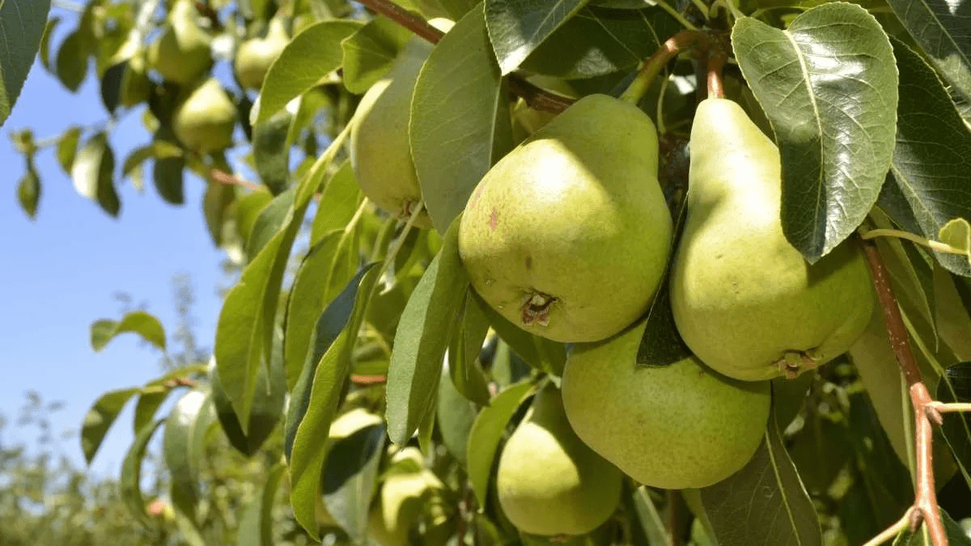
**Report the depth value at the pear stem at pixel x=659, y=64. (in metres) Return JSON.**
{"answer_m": 0.52}

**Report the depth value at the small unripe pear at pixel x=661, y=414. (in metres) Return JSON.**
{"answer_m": 0.49}

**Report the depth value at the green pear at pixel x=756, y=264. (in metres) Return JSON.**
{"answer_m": 0.44}

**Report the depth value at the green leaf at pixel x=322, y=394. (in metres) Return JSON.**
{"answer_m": 0.51}

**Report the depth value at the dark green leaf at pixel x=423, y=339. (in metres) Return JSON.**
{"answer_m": 0.47}

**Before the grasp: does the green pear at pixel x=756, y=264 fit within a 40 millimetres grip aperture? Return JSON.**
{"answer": false}

